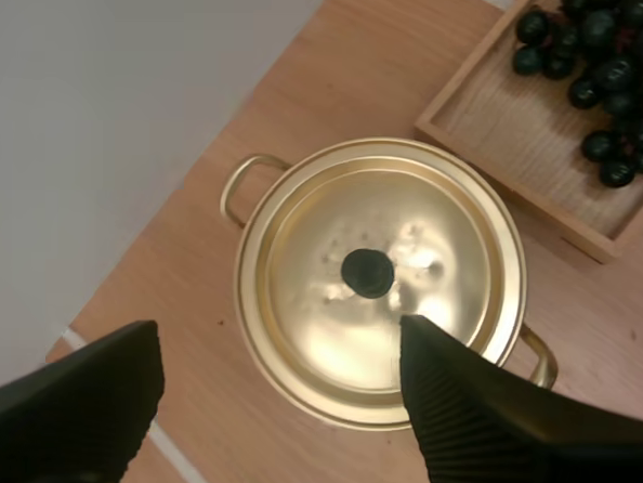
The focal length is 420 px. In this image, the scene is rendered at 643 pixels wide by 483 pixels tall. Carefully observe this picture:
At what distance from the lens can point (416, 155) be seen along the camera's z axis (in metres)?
0.25

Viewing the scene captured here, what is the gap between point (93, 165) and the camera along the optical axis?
29.9cm

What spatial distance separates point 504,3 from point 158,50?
0.27 metres

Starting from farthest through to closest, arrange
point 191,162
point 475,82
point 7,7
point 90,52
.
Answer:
point 191,162
point 475,82
point 90,52
point 7,7

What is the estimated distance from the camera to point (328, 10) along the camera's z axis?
371 mm

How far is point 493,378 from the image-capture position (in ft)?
0.25

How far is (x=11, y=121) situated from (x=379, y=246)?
221 mm

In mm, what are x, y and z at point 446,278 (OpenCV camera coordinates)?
(71, 21, 237)

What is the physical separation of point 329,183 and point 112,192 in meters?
0.18

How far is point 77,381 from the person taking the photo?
82 millimetres

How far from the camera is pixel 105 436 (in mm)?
92

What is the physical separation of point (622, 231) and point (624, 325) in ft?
0.20

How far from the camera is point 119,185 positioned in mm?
329

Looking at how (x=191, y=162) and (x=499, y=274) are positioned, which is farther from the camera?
(x=191, y=162)

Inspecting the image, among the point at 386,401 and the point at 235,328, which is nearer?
the point at 386,401

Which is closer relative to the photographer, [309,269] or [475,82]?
[309,269]

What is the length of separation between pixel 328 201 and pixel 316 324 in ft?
0.25

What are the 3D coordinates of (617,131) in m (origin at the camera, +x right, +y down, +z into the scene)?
(0.193, -0.072, 0.267)

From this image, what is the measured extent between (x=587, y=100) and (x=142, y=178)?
329 mm

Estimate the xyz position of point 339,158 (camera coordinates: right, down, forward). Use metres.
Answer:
(0.011, -0.052, 0.262)

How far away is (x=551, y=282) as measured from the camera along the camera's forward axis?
286 millimetres

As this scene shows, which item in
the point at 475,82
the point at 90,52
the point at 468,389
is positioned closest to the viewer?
the point at 468,389

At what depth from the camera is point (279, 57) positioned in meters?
0.38
